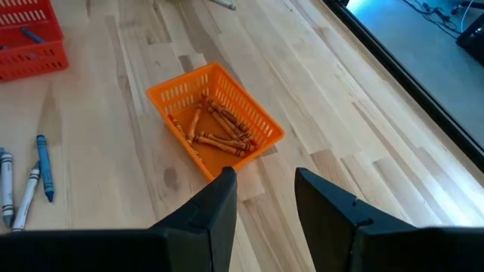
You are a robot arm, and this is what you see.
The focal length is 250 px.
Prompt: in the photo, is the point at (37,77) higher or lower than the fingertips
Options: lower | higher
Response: higher

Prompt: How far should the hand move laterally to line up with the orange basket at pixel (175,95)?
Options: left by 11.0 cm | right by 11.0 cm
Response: left by 11.0 cm

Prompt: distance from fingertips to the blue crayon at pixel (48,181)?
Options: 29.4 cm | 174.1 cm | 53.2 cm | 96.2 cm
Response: 29.4 cm

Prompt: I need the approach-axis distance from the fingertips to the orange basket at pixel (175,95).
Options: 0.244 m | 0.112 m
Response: 0.244 m

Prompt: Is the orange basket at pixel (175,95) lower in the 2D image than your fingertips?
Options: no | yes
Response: no

